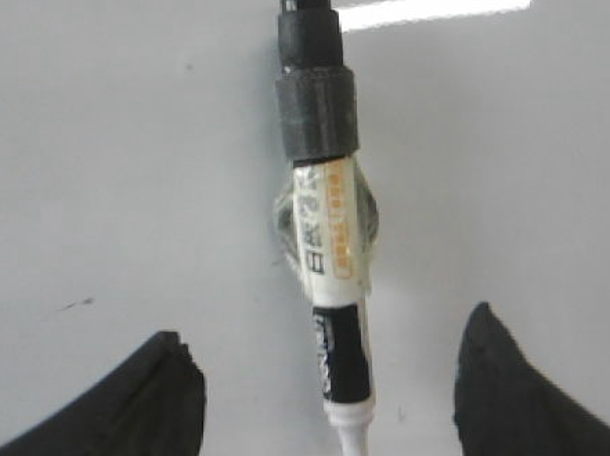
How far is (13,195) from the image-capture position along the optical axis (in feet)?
0.649

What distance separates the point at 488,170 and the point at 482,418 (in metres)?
0.107

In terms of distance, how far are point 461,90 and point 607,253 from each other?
0.070 m

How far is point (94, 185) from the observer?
0.198 m

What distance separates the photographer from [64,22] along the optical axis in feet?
0.610

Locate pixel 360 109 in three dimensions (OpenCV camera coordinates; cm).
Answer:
(1.6, -3.4, 19.4)

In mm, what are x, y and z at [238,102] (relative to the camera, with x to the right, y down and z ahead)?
(-19, -35, 193)

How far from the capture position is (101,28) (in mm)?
186

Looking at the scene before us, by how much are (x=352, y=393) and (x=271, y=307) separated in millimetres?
39

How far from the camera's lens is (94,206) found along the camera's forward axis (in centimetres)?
19.9

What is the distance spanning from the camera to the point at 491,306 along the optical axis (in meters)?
0.212

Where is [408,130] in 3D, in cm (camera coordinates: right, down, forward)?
(3.0, -2.8, 19.6)

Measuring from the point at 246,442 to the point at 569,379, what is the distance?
0.107 metres

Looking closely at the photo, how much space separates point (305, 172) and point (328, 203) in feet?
0.033

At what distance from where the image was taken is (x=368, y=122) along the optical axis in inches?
7.69

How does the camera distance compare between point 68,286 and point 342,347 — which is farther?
point 68,286

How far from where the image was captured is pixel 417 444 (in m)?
0.224

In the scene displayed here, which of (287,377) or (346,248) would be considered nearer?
(346,248)

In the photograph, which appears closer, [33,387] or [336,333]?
[336,333]

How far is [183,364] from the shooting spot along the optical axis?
0.116m

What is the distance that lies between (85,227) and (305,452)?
100mm
